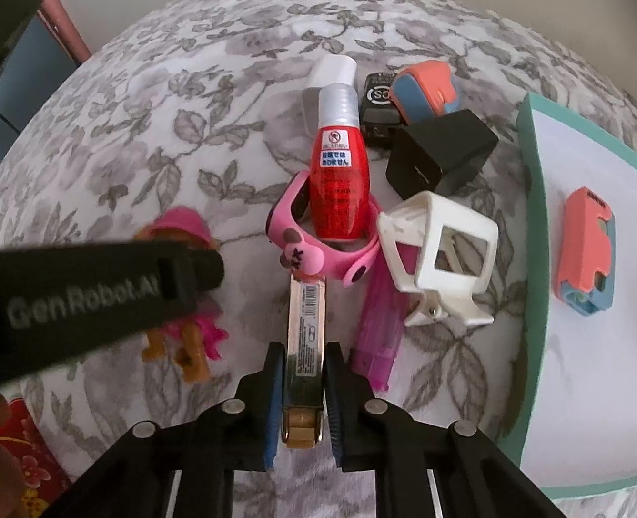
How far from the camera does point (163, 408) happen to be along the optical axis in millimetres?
122

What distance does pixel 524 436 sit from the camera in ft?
0.244

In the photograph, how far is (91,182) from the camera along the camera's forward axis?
19.9 cm

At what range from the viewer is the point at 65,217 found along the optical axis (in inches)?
7.49

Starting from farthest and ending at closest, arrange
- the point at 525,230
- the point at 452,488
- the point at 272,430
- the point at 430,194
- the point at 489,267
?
the point at 525,230 → the point at 489,267 → the point at 430,194 → the point at 272,430 → the point at 452,488

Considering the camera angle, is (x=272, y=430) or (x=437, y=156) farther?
(x=437, y=156)

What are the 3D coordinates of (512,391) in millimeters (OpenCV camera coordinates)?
(94, 61, 106)

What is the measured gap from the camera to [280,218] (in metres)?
0.116

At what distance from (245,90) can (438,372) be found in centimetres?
23.9

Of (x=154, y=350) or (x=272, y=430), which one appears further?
(x=154, y=350)

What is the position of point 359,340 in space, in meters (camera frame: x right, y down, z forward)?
(0.018, 0.034, 0.119)

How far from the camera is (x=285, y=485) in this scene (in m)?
0.103

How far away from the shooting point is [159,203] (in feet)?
0.567

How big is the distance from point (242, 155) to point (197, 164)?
0.108ft

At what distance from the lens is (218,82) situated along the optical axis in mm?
220

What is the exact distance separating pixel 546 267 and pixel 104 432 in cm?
24.9

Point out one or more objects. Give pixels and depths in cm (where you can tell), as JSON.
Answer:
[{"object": "silver cap", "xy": [338, 106], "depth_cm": 12.3}, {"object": "teal-edged white tray", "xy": [533, 272], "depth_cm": 11.6}, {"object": "pink watch band", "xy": [318, 248]}, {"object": "white charger", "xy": [328, 76], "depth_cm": 14.1}, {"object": "orange-and-blue case", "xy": [423, 90], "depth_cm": 12.8}, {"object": "gold cap", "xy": [305, 348], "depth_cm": 10.9}]

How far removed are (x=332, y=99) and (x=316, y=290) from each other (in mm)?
89
